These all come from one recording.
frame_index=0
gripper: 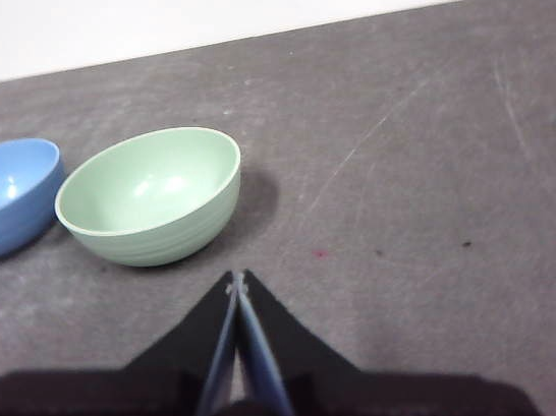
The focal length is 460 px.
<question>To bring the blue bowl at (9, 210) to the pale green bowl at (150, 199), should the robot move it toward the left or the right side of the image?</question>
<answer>right</answer>
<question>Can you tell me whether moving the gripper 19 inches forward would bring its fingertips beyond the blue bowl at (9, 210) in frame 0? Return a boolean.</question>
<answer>true</answer>
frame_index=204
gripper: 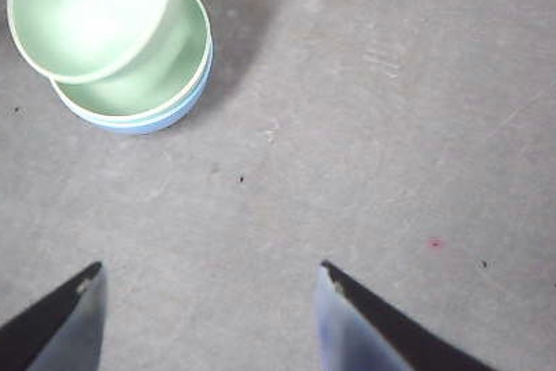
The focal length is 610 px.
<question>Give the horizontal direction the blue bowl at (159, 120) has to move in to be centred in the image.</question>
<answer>right</answer>
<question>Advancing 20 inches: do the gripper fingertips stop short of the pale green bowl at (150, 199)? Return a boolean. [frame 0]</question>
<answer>false</answer>
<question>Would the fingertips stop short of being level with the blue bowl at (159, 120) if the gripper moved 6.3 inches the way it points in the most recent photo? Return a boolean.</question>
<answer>true</answer>
